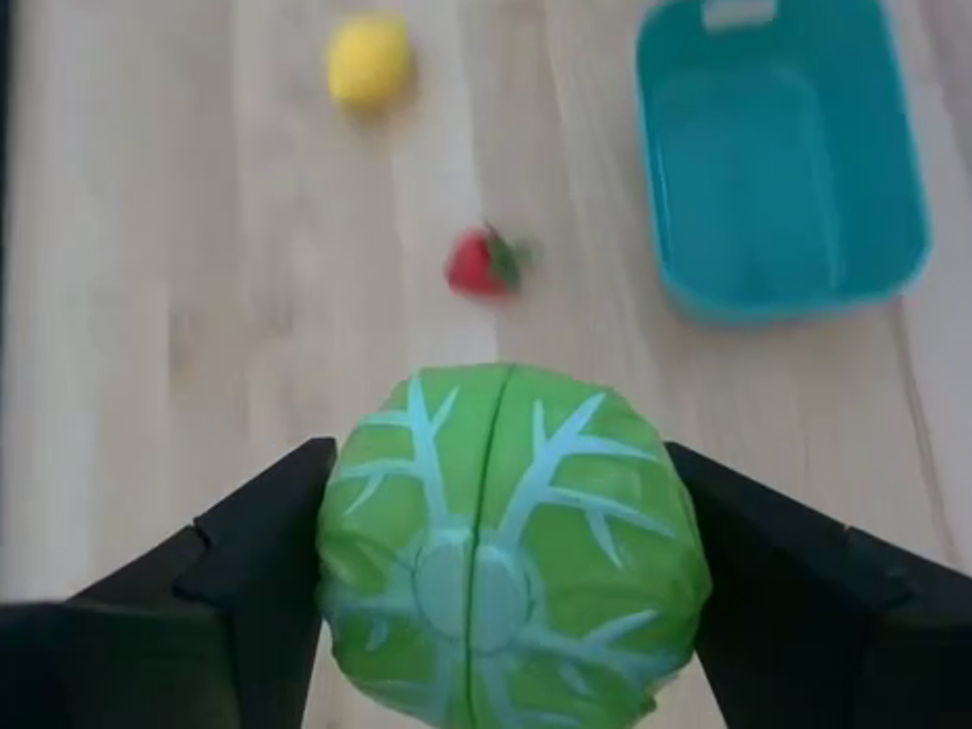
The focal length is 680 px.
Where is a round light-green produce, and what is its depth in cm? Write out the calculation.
Location: (509, 541)
Edge pixels: (316, 546), (700, 546)
Apparent size = 700 - 316 = 384 px
Real size ≈ 4.6 cm
Depth = focal length × real size / apparent size = 680 × 4.6 / 384 = 8.1 cm
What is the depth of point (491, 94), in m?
0.374
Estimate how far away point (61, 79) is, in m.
0.429
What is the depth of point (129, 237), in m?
0.399
